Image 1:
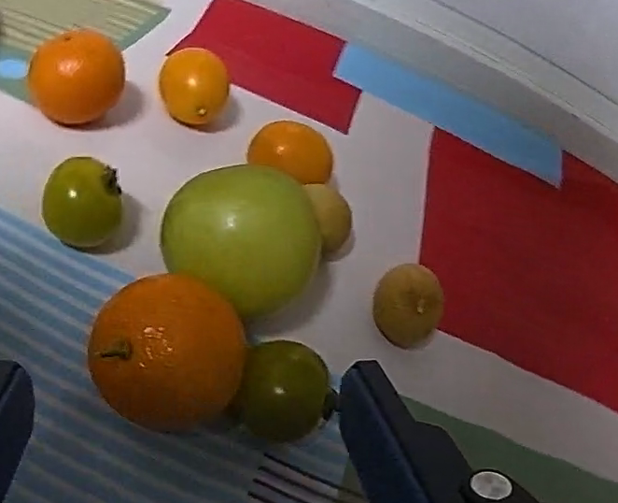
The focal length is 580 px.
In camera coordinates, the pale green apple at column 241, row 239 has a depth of 6.2in.
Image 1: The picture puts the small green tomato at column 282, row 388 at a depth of 5.9in.
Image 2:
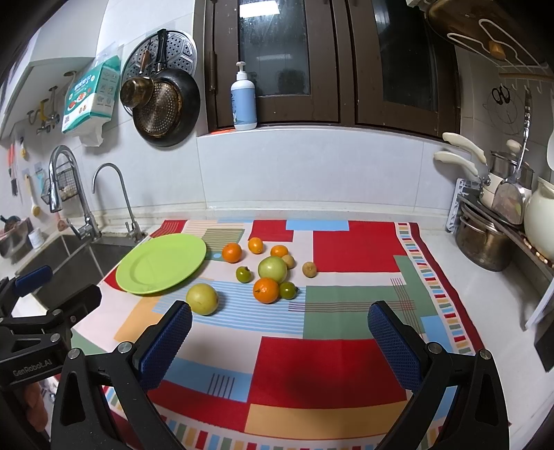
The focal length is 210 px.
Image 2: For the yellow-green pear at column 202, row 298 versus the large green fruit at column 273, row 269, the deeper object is the large green fruit.
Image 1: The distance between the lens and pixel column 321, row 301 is 8.2in.
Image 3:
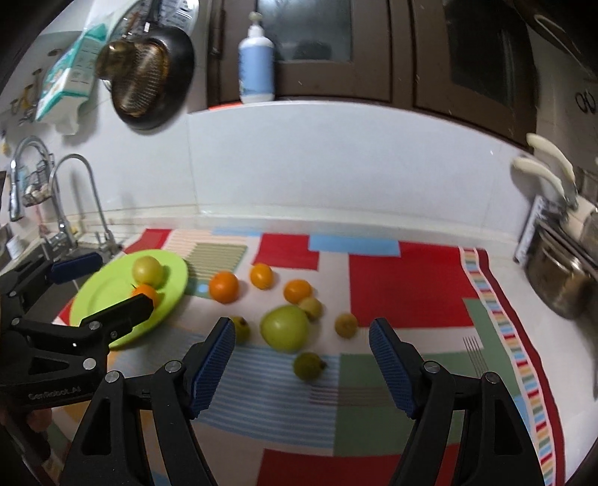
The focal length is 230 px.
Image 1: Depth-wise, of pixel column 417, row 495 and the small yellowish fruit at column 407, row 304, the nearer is pixel column 417, row 495.
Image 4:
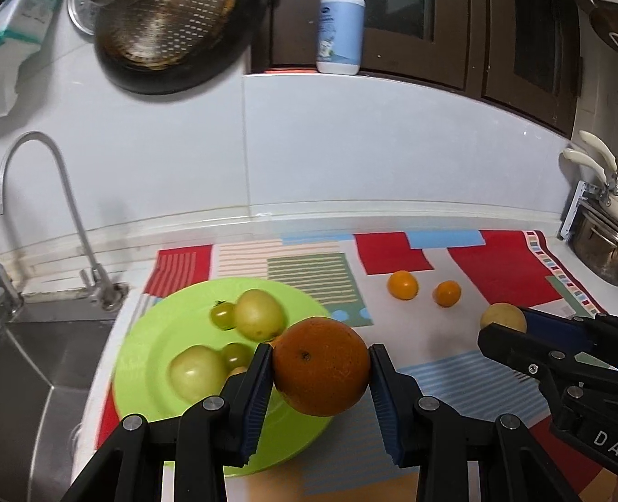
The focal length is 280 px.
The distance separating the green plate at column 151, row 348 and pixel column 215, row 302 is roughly 3.5in.
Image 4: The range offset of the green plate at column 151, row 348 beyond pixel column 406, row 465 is 7.0in.
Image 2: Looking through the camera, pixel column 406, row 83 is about 15.6in away.
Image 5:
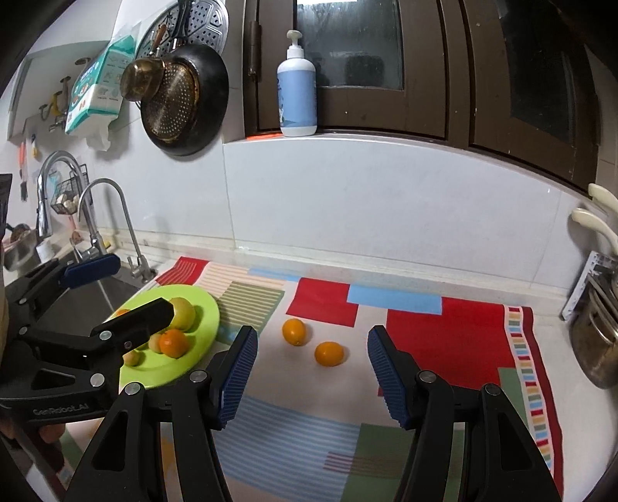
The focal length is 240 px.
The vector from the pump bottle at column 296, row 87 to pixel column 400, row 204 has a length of 9.4in.
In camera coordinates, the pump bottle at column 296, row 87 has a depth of 11.1in.
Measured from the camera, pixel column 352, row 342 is 12.2in away.
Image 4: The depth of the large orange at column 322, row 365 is 3.7in.
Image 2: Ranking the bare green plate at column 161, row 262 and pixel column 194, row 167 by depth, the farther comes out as pixel column 194, row 167.
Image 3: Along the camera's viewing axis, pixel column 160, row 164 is 15.2in out.
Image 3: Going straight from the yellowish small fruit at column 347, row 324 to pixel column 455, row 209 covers 12.6in.
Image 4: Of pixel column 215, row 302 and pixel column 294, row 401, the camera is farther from pixel column 215, row 302.
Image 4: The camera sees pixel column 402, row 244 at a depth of 16.1in.
